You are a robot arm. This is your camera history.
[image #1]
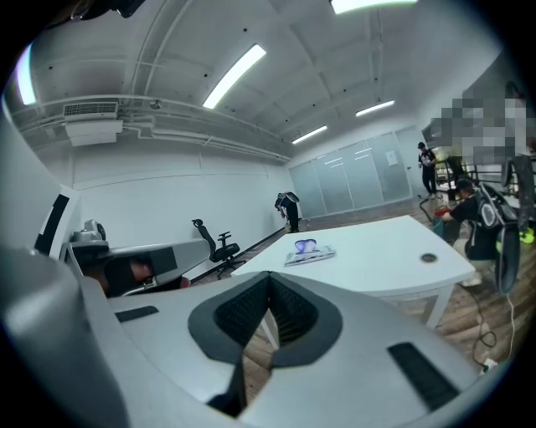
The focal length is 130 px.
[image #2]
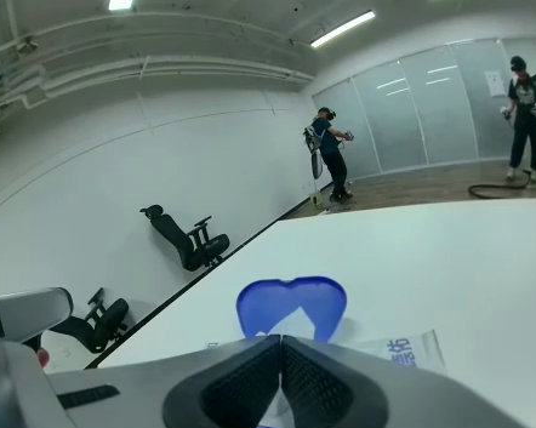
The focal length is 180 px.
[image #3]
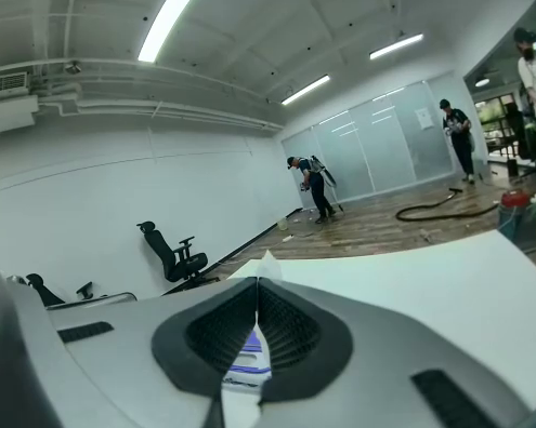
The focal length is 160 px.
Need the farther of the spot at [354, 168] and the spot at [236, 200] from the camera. spot at [354, 168]
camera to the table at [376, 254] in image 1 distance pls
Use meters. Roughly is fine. 0.4
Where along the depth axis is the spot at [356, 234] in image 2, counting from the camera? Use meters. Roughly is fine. 0.3
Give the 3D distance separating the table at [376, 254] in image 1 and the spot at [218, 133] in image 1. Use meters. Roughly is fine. 3.7
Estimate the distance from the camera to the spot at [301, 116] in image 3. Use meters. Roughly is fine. 4.1
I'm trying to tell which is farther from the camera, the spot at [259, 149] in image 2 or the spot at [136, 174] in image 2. spot at [259, 149] in image 2
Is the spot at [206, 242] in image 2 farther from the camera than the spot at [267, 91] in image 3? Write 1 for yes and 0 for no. 0
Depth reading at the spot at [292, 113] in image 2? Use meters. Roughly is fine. 3.9
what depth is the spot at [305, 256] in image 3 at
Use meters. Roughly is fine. 2.1
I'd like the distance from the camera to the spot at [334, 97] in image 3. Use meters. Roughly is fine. 3.4
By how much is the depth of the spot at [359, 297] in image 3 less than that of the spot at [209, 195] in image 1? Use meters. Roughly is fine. 2.3
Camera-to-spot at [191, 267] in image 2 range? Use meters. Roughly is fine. 1.8
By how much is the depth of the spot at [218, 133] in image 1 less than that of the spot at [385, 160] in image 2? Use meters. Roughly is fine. 0.7
